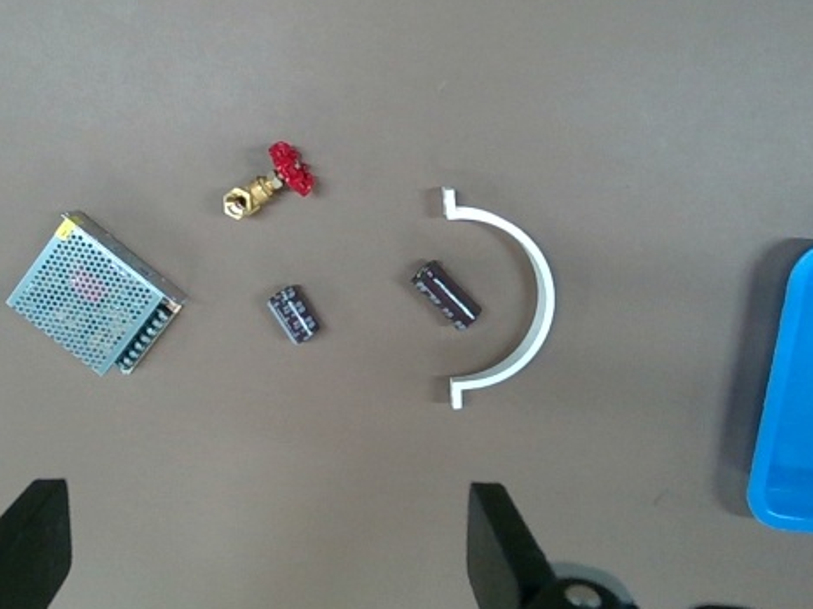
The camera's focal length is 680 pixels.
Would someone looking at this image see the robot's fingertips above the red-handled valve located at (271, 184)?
No.
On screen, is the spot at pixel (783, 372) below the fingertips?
No.
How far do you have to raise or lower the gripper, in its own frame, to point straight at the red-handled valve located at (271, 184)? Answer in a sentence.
The TCP, moving up or down in the tool frame to center on the red-handled valve located at (271, 184), needs to go 9.3 centimeters up.
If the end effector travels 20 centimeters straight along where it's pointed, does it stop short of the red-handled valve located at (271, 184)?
Yes.
